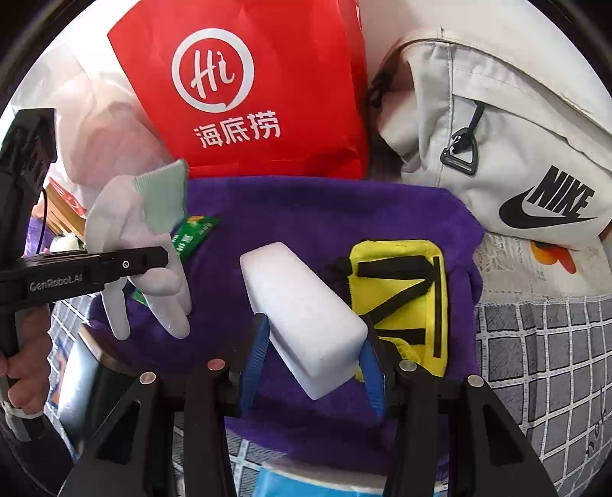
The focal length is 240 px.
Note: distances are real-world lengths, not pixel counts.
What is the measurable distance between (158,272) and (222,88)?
6.20 inches

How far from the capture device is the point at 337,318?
4.02 inches

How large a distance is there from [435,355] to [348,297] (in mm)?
75

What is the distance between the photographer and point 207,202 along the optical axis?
25.2cm

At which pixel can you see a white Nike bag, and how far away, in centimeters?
(497, 153), 12.8 centimeters

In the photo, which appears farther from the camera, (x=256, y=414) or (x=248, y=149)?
(x=248, y=149)

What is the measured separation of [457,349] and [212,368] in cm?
13.3

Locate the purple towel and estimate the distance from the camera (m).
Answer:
(325, 214), 0.218 m

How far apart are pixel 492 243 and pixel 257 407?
0.250 meters

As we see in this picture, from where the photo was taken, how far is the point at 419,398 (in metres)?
0.057

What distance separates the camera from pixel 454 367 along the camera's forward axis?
111 millimetres

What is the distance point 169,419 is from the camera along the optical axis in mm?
57

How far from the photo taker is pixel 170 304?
0.467ft

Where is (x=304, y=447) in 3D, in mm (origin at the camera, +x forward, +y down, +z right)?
(97, 101, -3)

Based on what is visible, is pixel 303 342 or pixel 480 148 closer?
pixel 303 342

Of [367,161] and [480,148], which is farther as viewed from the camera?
[367,161]

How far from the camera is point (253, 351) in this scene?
86mm

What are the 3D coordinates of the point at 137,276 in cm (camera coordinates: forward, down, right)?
(12.6, 1.1, -11.5)

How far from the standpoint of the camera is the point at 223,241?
22.9 centimetres

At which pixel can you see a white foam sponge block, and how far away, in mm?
(301, 306), 110 mm
